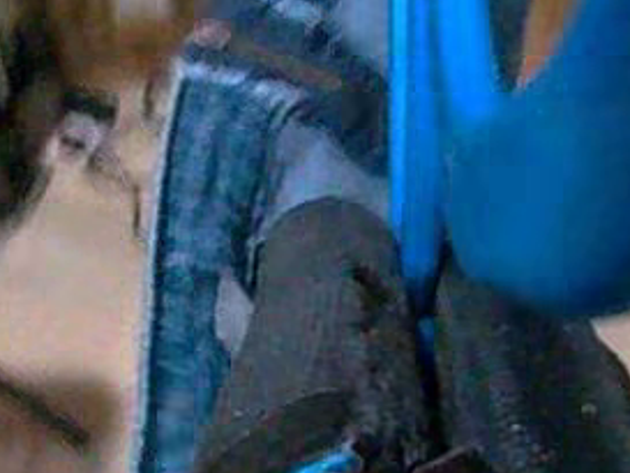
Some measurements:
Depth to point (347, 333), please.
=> Maybe 2.9 inches.
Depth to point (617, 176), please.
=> Maybe 3.3 inches.
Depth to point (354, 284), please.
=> Maybe 3.2 inches.
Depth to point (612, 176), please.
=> Maybe 3.3 inches.
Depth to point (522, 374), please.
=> Maybe 2.8 inches.
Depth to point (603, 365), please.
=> Maybe 3.2 inches.
